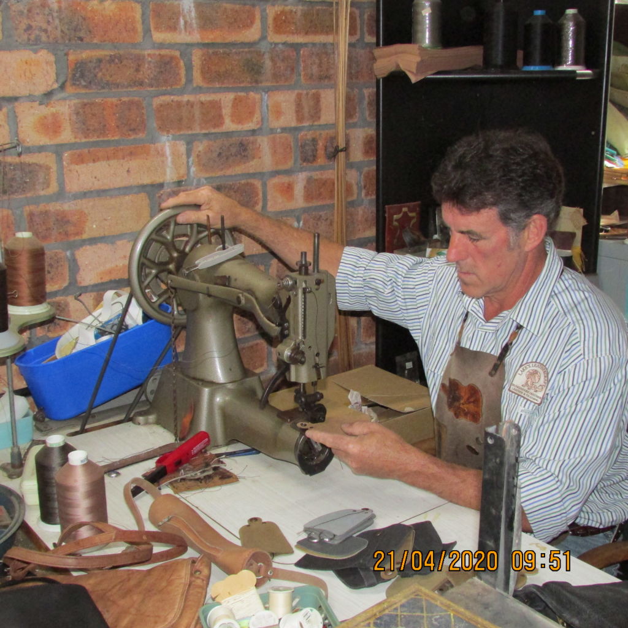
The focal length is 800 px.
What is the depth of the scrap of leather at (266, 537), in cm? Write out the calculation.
Edge pixels: (238, 531), (293, 550)
Physical size parallel to the image plane ≈ 9.9 cm
Size in pixels = √((293 − 238)² + (550 − 531)²) = 58 px
Distance from the camera = focal length × physical size ÷ size in pixels = 800 × 9.9 ÷ 58 = 136.6 cm
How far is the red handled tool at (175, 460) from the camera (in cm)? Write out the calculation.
Edge pixels: (131, 492), (208, 434)
Physical size parallel to the image plane ≈ 19.5 cm
Size in pixels = √((208 − 131)² + (492 − 434)²) = 96 px
Distance from the camera = focal length × physical size ÷ size in pixels = 800 × 19.5 ÷ 96 = 162.5 cm
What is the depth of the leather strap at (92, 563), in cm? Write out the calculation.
Edge pixels: (4, 560), (185, 541)
Physical size parallel to the image plane ≈ 28.2 cm
Size in pixels = √((185 − 4)² + (560 − 541)²) = 182 px
Distance from the camera = focal length × physical size ÷ size in pixels = 800 × 28.2 ÷ 182 = 124.0 cm
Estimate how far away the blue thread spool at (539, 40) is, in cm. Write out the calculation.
Edge pixels: (540, 9), (538, 69)
Physical size parallel to the image plane ≈ 17.5 cm
Size in pixels = √((540 − 538)² + (69 − 9)²) = 60 px
Distance from the camera = focal length × physical size ÷ size in pixels = 800 × 17.5 ÷ 60 = 233.3 cm
